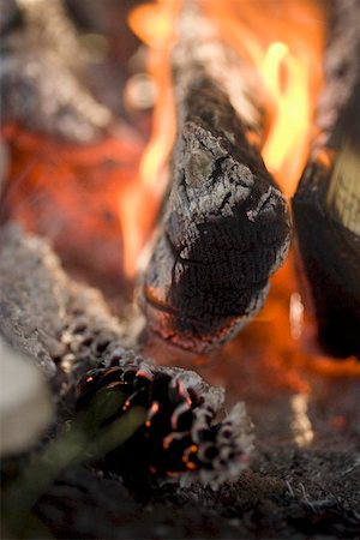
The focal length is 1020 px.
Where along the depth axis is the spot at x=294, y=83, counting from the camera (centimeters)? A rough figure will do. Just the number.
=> 61
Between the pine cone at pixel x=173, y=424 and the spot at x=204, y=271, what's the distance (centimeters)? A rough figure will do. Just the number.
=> 9
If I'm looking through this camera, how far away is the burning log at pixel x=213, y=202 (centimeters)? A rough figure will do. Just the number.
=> 45
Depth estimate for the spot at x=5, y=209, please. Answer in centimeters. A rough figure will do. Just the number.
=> 63
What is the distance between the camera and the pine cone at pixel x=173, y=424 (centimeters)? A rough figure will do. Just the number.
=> 41
